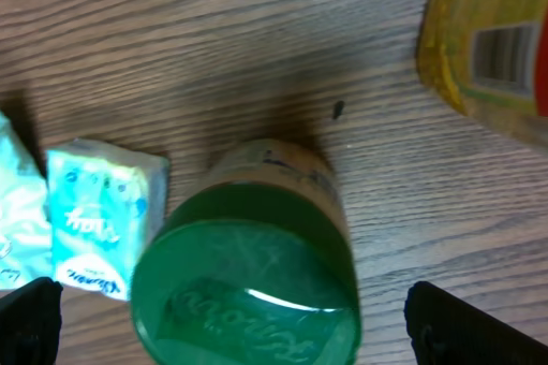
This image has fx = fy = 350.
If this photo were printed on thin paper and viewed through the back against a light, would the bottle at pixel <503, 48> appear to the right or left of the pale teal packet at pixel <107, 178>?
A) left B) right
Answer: A
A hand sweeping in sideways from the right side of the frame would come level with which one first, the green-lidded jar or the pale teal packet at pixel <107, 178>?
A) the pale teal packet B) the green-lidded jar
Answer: B
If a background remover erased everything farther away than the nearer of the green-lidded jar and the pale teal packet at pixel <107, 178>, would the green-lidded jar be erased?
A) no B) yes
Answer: A
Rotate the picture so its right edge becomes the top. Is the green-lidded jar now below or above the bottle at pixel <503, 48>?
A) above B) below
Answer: B
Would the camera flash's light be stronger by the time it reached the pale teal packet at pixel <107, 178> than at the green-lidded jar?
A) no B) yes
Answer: A
